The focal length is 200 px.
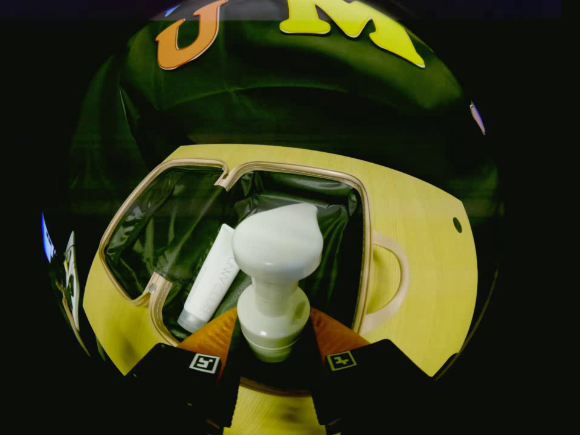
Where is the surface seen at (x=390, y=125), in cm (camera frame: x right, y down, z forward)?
(30.2, -31.1, 47.5)

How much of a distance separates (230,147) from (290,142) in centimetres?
18.6

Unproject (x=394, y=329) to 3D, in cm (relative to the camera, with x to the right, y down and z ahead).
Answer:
(16.2, 18.0, 21.8)

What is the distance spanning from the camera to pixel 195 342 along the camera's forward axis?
75mm

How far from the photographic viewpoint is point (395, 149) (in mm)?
534

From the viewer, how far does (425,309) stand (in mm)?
237

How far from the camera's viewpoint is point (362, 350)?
0.065 metres

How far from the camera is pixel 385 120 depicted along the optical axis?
46.7 cm

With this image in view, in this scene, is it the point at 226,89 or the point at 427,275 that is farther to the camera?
the point at 226,89

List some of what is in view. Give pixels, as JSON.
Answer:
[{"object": "white tube", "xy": [211, 278]}, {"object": "suitcase", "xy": [365, 241]}, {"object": "white pump bottle", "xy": [277, 241]}, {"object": "table", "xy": [422, 241]}]

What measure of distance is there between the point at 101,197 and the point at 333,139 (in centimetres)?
91.5

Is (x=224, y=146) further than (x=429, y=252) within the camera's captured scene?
Yes

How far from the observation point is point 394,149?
1.757ft

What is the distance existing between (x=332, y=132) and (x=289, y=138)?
13.6 centimetres

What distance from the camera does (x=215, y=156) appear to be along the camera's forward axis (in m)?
0.518

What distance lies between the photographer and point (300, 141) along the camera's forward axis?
0.591 meters

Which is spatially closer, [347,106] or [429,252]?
[429,252]

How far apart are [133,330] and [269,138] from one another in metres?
0.654
